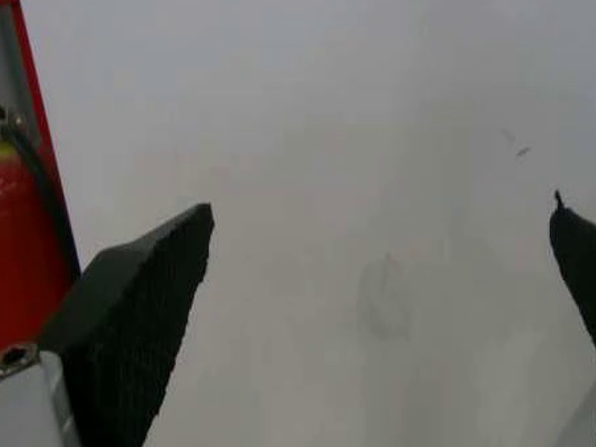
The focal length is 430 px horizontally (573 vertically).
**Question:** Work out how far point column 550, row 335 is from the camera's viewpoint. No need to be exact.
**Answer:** 48 centimeters.

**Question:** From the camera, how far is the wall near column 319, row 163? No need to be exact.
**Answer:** 49 centimeters.

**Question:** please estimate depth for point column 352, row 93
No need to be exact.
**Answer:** 45 centimeters.

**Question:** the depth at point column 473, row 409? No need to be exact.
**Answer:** 53 centimeters.

